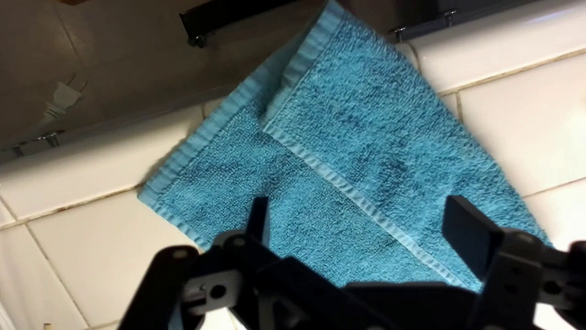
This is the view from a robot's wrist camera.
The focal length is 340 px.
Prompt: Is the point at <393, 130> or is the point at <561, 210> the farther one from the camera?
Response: point at <561, 210>

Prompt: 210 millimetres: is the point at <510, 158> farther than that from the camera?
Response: Yes

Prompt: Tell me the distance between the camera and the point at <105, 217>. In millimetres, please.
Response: 256

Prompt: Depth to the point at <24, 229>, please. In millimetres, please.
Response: 254

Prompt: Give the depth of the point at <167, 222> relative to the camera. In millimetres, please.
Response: 260

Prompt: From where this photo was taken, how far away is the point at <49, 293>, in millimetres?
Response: 271

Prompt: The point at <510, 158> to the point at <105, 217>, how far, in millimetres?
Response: 319

